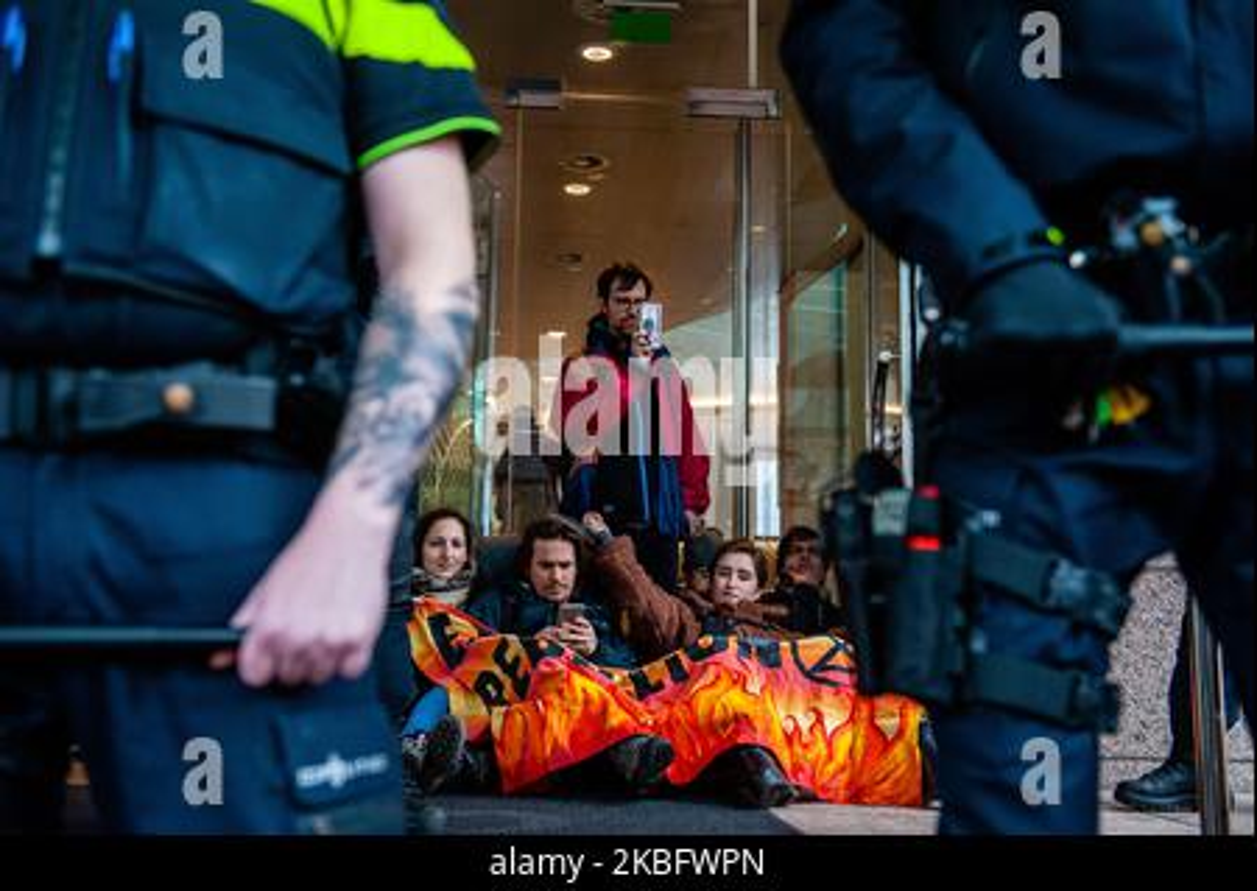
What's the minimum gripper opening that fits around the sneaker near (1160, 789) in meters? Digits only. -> 0.10
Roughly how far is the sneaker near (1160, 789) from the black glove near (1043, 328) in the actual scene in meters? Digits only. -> 2.54
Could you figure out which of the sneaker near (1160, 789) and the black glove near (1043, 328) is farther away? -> sneaker
